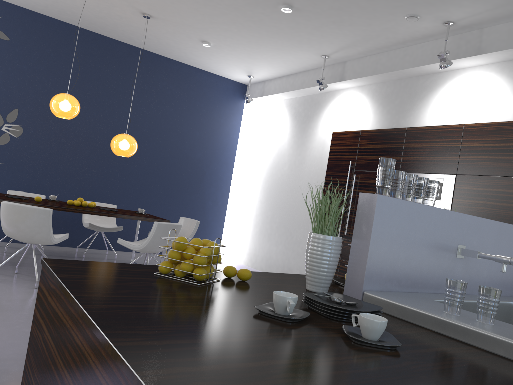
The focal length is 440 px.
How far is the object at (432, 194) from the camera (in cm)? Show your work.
Endpoints: (434, 180), (427, 204)
Real size ≈ 12.0 cm
Size in the image = √((434 - 427)² + (204 - 180)²) = 25 px
Distance = focal length · real size / size in the image = 440 · 12.0 / 25 = 211.2 cm
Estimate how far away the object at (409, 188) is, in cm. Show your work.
Endpoints: (412, 173), (407, 200)
Real size ≈ 12.1 cm
Size in the image = √((412 - 407)² + (200 - 173)²) = 27 px
Distance = focal length · real size / size in the image = 440 · 12.1 / 27 = 197.2 cm
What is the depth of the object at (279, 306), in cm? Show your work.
Endpoints: (255, 306), (306, 317)
Real size ≈ 16.0 cm
Size in the image = √((306 - 255)² + (317 - 306)²) = 52 px
Distance = focal length · real size / size in the image = 440 · 16.0 / 52 = 135.4 cm
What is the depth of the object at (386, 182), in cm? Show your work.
Endpoints: (387, 166), (382, 194)
Real size ≈ 12.2 cm
Size in the image = √((387 - 382)² + (194 - 166)²) = 28 px
Distance = focal length · real size / size in the image = 440 · 12.2 / 28 = 191.7 cm
